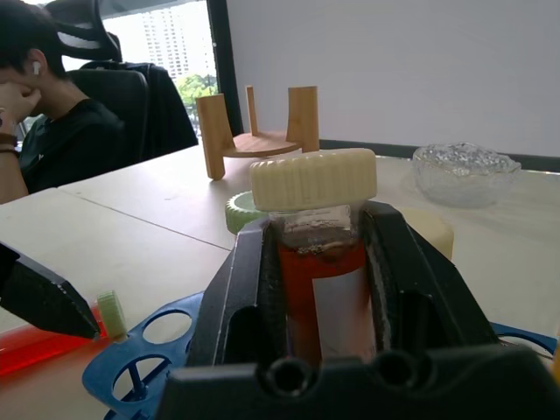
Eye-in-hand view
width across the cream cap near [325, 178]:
13 mm
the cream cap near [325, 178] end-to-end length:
30 mm
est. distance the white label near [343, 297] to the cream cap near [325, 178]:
31 mm
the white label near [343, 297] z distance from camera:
87 mm
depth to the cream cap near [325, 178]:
79 mm
